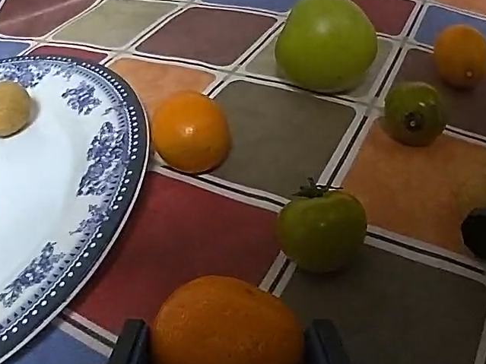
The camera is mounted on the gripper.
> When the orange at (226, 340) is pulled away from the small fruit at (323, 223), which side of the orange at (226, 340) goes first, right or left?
left
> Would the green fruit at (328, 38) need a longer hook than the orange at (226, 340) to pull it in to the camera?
yes
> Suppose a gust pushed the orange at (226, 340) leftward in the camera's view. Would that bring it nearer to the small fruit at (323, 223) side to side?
no
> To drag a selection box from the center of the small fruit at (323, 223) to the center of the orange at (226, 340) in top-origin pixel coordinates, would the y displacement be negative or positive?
positive
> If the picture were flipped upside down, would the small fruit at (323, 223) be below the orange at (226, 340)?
yes
